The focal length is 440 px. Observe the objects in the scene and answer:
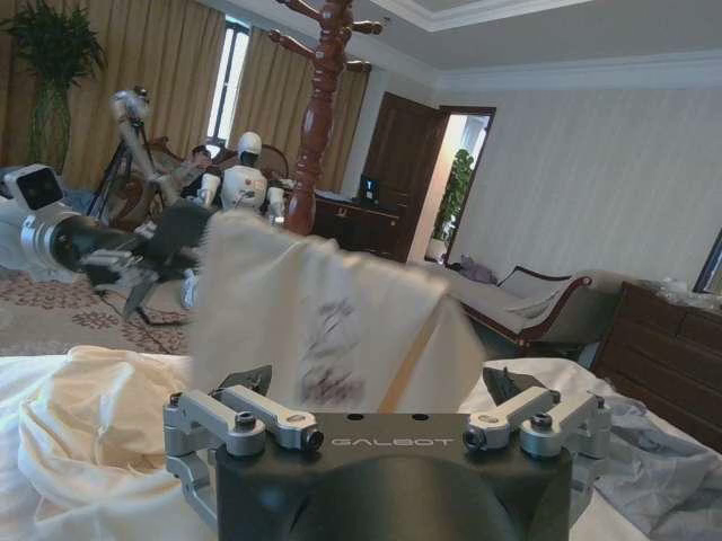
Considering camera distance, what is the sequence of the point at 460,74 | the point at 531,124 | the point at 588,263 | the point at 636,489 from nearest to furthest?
the point at 636,489
the point at 588,263
the point at 531,124
the point at 460,74

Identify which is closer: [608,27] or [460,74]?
[608,27]

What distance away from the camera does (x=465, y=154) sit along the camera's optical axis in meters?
5.638

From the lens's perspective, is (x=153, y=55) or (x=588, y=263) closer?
(x=588, y=263)

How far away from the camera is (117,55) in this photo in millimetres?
4145

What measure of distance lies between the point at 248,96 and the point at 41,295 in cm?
332.0

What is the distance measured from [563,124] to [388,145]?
1919 millimetres

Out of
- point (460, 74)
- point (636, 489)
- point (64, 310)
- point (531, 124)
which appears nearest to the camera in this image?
point (636, 489)

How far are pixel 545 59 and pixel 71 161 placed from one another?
14.723 ft

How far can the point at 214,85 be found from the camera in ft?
15.471

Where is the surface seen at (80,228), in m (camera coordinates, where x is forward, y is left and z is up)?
(0.494, 0.310, 0.051)

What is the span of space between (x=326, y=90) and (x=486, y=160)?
152.72 inches

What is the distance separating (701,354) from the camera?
2468 millimetres

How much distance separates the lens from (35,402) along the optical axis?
71.0cm

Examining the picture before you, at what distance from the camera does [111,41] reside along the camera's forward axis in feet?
13.394

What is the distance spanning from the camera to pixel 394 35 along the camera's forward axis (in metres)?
4.367

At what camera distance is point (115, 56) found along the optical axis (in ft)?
13.589

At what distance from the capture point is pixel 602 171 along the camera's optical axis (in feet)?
11.652

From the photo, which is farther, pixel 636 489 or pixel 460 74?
pixel 460 74

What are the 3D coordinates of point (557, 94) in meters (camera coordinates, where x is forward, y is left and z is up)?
(3.985, -1.830, 1.630)

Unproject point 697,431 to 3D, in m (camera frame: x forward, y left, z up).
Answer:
(2.439, -1.902, -0.882)

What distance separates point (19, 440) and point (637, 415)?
4.148 feet

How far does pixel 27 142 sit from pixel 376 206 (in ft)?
10.461
